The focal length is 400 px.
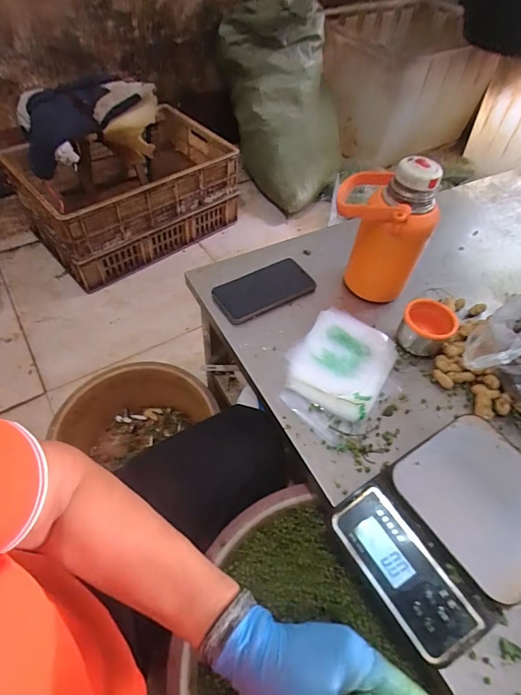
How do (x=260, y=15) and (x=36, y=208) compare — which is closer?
(x=36, y=208)

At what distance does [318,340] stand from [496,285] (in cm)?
36.6

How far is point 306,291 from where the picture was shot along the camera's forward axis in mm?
638

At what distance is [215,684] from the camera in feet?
1.41

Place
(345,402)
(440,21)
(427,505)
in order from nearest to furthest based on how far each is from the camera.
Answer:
(427,505), (345,402), (440,21)

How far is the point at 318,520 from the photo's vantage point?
517mm

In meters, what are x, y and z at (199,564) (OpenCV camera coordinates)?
(-0.050, 0.175, 0.322)

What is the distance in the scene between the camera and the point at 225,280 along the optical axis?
62.6 cm

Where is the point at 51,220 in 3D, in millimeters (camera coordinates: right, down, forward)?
(-602, -366, 1147)

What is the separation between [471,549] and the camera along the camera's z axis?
0.37m

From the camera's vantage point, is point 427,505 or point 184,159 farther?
point 184,159

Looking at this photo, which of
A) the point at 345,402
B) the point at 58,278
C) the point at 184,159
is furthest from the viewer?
the point at 184,159

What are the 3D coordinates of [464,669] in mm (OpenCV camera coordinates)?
(180, 284, 351)

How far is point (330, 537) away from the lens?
0.51 metres

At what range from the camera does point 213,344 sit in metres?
0.78

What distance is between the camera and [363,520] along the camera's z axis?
401 millimetres

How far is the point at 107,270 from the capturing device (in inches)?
51.42

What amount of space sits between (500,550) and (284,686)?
233 millimetres

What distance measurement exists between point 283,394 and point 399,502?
18.1 centimetres

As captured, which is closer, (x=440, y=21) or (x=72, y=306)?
(x=72, y=306)

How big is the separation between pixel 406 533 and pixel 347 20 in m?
2.43

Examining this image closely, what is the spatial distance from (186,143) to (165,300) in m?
0.69

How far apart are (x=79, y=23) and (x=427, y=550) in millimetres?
2093
